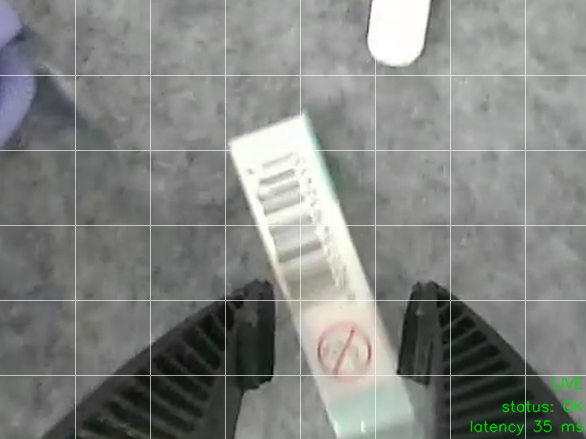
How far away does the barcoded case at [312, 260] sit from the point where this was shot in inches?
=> I'd estimate 4.8 inches.
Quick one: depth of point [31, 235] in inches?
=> Roughly 5.6 inches from the viewpoint.
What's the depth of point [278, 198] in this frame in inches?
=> 4.8 inches.
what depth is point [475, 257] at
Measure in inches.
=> The camera is 5.4 inches from point [475, 257].
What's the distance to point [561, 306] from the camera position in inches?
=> Approximately 5.3 inches.
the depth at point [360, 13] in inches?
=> I'd say 5.3 inches.
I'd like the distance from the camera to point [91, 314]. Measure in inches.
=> Approximately 5.6 inches.
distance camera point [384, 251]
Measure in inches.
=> It's 5.4 inches away.
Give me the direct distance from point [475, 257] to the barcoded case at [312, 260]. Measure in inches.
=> roughly 1.5 inches
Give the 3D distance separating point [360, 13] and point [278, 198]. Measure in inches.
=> About 1.7 inches, straight-line.
